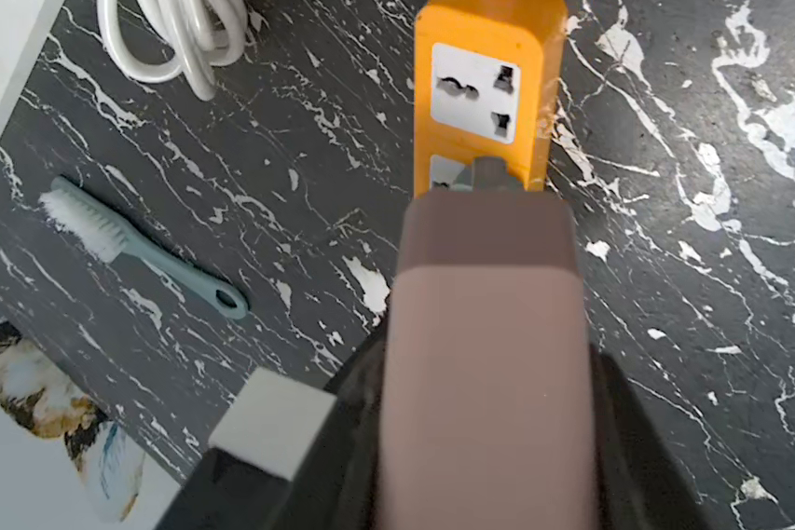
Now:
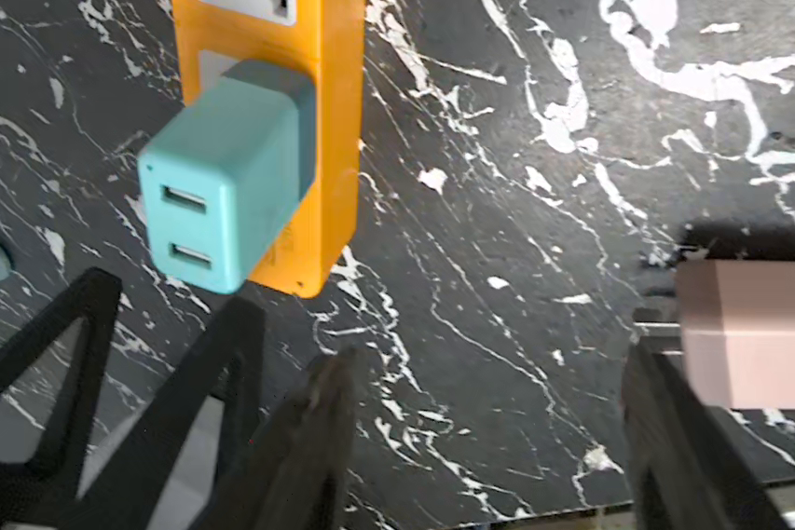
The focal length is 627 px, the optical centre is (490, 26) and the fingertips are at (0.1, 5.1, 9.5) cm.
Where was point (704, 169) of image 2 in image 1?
out of view
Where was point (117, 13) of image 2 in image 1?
[344, 123]
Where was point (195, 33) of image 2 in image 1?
[428, 143]
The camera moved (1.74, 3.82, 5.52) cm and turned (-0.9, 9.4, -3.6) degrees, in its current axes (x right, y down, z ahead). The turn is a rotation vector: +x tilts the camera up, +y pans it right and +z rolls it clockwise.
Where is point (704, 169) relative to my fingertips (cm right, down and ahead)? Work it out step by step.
Match in image 1: out of view, so can't triangulate
Estimated depth ≈ 20.1 cm
Right of the camera ≈ 6.9 cm
Down from the camera ≈ 4.3 cm
Offset = (right, down, depth) − fingertips = (6.9, 4.3, 20.1) − (0.1, 5.1, 9.5) = (6.8, -0.8, 10.6) cm
Between the fingers? no
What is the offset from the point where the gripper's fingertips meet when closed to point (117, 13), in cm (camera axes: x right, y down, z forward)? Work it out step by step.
Match in image 1: (344, 123)
Lens distortion: small
With the camera's turn undone = (344, 123) rotated by (0.9, -9.4, 3.6) degrees = (225, 105)
Shift in x = 225 − 117 = 108 px
Pixels from centre = 225 − 490 = -265 px
Depth = (focal length × move right − pixels from centre × move ahead) / shift = (627 × 1.74 − (-265) × 5.52) / 108 = (1090.98 − (-1462.8)) / 108 = 2553.78 / 108 = 23.6 cm
Right of the camera = (x − centre x) × depth / focal length = (117 − 490) × 23.6 / 627 = -14.0 cm
Down from the camera = (y − centre y) × depth / focal length = (13 − 26) × 23.6 / 627 = -0.5 cm
Offset = (right, down, depth) − fingertips = (-14.0, -0.5, 23.6) − (0.1, 5.1, 9.5) = (-14.1, -5.6, 14.1) cm
Between the fingers? no
